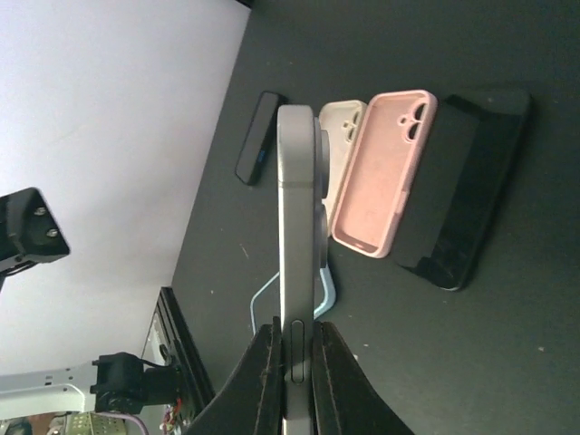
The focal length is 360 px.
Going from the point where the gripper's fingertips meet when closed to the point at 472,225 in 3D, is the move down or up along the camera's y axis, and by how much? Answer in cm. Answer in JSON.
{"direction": "up", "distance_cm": 2.9}

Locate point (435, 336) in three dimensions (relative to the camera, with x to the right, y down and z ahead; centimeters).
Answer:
(11.0, 8.7, 26.1)

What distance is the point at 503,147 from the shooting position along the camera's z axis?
0.238 meters

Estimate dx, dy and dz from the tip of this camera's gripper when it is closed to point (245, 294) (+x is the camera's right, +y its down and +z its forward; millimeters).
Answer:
(-64, 78, 430)

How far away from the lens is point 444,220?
0.874 feet

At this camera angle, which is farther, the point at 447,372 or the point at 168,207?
the point at 168,207

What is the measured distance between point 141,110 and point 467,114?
2.255 feet

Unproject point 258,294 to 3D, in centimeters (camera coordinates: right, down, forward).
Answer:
(-3.7, 10.0, 47.1)

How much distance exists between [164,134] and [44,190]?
270 millimetres

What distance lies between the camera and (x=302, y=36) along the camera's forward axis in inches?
20.87

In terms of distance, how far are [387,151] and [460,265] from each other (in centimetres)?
13.0

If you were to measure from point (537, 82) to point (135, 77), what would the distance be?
0.732m

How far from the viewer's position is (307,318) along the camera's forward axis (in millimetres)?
80

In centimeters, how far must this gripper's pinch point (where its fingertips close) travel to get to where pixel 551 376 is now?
18.8

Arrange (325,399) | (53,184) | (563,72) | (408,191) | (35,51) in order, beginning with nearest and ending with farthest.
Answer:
(325,399) < (563,72) < (408,191) < (35,51) < (53,184)

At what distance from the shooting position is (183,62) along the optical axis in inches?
30.38

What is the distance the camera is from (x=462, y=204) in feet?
0.839

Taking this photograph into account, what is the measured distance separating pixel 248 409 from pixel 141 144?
0.814 m

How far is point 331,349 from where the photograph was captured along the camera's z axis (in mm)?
75

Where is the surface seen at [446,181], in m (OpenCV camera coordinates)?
(0.123, -0.028, 0.271)

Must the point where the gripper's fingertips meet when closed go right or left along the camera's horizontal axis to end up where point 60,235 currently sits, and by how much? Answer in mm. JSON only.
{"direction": "left", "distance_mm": 207}

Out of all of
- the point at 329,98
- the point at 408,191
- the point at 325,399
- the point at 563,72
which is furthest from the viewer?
the point at 329,98

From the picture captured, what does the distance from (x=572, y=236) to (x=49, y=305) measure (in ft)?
3.046

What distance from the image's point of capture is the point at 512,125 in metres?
0.235

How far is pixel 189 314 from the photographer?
2.342 feet

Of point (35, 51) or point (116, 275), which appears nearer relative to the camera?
point (35, 51)

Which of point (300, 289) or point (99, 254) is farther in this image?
point (99, 254)
